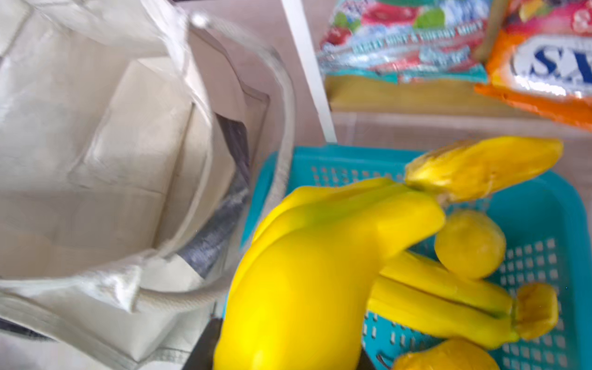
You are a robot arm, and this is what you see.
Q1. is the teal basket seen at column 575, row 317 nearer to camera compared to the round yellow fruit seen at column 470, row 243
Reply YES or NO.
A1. YES

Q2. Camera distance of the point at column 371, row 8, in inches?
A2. 9.7 inches

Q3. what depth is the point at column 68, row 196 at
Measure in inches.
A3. 15.3 inches

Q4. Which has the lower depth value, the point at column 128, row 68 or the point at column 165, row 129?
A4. The point at column 128, row 68

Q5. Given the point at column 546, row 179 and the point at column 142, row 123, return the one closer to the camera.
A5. The point at column 546, row 179

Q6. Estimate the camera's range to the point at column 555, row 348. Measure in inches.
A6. 9.6 inches

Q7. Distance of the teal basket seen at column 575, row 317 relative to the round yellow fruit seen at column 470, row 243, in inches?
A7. 3.0 inches

